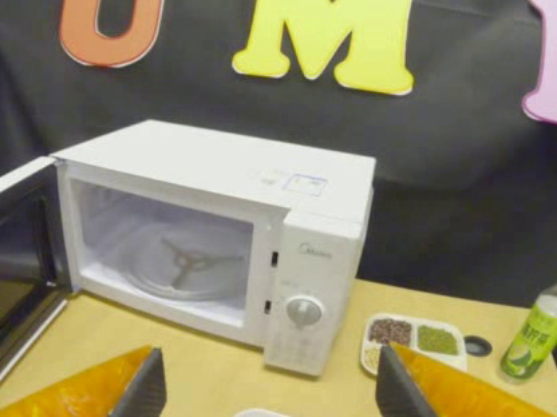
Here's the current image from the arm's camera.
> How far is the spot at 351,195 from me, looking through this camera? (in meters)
0.529 m
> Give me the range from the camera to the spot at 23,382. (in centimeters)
42.8 cm
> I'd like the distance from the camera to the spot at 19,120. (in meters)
1.000 m
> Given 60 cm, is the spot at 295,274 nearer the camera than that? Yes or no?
yes
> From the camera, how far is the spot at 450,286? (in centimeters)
87.1 cm
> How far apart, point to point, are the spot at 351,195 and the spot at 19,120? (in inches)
38.1 in
